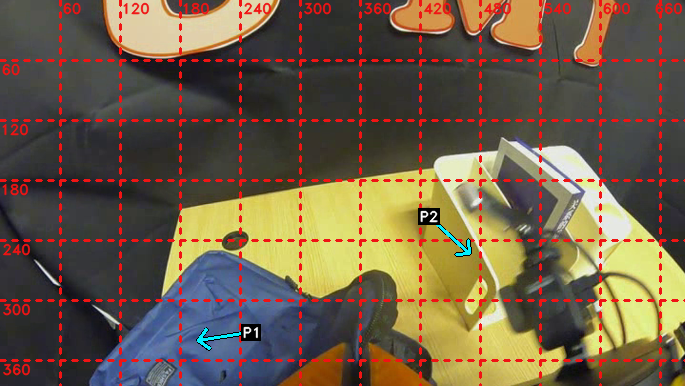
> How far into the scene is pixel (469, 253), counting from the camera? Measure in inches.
15.7 in.
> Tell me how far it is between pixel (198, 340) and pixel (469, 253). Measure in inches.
15.3 in.
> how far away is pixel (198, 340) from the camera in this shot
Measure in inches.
11.9 in.
